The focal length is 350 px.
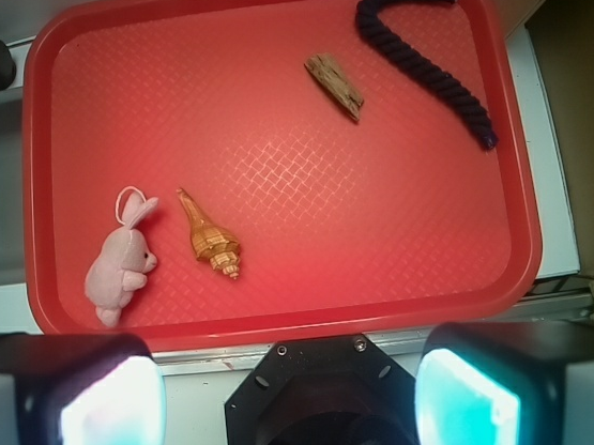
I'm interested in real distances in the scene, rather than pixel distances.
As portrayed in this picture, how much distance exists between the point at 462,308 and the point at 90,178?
32.6 cm

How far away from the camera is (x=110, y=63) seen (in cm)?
30.3

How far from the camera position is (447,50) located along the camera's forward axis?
30.9 centimetres

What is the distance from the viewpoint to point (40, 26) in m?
0.314

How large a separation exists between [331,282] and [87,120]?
0.837ft

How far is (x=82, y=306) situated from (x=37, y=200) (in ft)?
0.326

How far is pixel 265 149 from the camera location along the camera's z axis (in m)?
0.299

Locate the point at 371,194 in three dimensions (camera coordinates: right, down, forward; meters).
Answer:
(0.063, -0.024, 0.298)

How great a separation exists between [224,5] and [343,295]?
0.277 metres

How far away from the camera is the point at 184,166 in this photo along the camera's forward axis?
0.970 feet

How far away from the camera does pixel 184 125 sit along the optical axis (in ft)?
0.981

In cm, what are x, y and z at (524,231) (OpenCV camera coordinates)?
(18.5, 0.7, 28.6)

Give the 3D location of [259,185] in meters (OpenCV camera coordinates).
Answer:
(-0.031, -0.031, 0.296)

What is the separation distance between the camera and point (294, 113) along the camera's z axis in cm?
30.3

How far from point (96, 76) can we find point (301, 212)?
0.221 m

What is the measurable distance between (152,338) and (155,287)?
4.1cm

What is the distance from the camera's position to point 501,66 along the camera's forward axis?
295 mm

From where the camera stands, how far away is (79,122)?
29.6 centimetres
